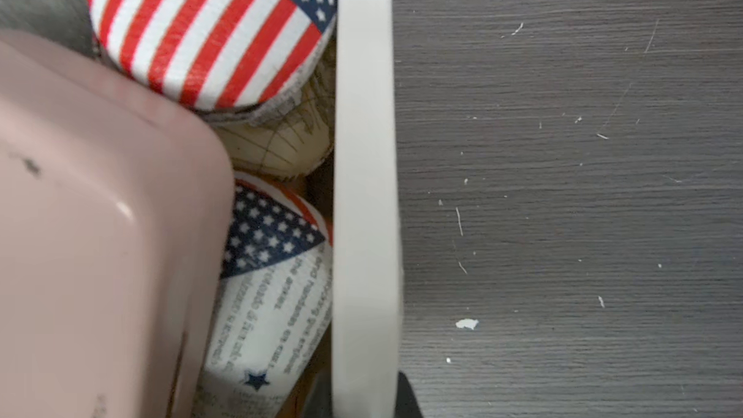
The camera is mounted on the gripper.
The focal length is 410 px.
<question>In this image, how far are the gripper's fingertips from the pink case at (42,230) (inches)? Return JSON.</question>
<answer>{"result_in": 2.9}</answer>
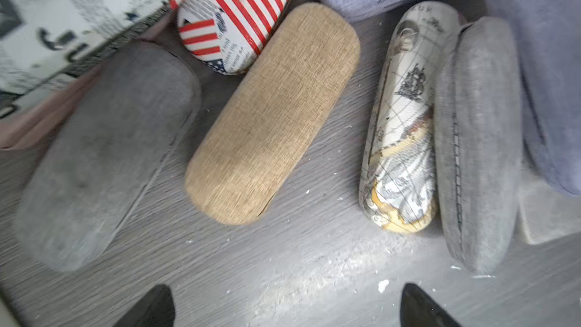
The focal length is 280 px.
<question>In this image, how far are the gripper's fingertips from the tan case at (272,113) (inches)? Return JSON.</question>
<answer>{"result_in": 4.2}</answer>
